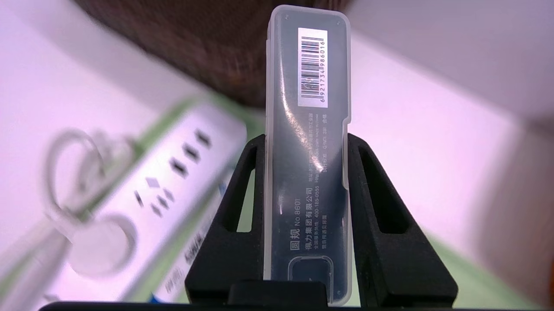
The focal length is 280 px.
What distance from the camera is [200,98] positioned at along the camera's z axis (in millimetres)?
281

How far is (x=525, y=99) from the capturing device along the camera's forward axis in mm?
264

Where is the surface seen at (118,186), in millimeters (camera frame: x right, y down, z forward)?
(-121, 21, 212)

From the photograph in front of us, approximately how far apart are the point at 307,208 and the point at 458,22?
0.246 m

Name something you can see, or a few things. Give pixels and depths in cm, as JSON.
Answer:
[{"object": "slim translucent case", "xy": [307, 142], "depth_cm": 12.2}]

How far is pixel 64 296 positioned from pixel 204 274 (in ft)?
0.518

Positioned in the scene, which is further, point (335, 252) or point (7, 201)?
point (7, 201)

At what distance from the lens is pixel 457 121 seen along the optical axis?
28.3cm

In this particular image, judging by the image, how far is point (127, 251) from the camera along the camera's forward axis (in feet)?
0.588

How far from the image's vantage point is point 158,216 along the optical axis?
0.193 meters

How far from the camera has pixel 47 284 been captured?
0.174 m

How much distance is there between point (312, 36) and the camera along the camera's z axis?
0.123 meters

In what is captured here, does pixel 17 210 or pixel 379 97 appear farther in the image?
pixel 379 97

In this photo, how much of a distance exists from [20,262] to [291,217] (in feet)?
0.677

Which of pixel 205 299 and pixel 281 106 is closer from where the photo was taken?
pixel 205 299

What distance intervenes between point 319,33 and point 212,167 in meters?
0.130

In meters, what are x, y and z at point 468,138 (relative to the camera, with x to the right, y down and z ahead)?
(0.186, -0.021, 0.275)

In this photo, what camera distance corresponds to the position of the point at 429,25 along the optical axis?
0.883ft
